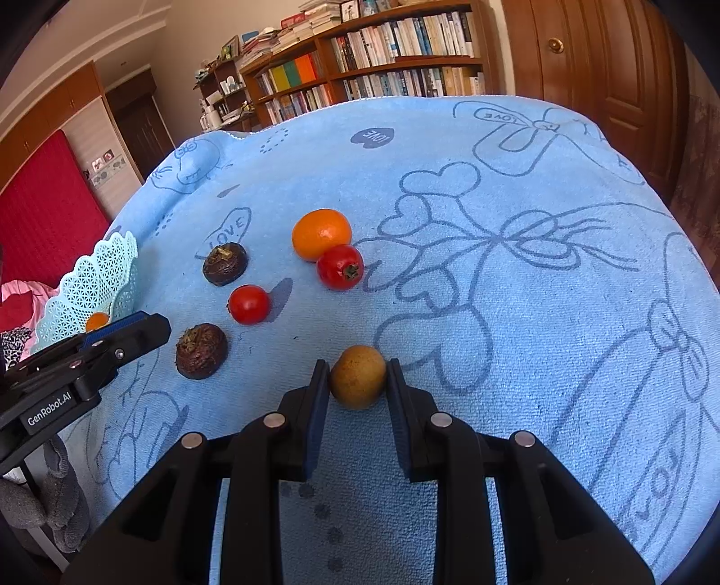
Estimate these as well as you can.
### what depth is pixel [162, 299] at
~22.3 cm.

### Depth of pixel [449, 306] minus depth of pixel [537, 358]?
~3.3 cm.

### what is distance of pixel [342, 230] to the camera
~18.1 cm.

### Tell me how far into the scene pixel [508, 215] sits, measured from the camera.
~18.0 cm.

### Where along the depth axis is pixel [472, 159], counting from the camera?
~23.5 cm.

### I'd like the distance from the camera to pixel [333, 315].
~16.2 cm.

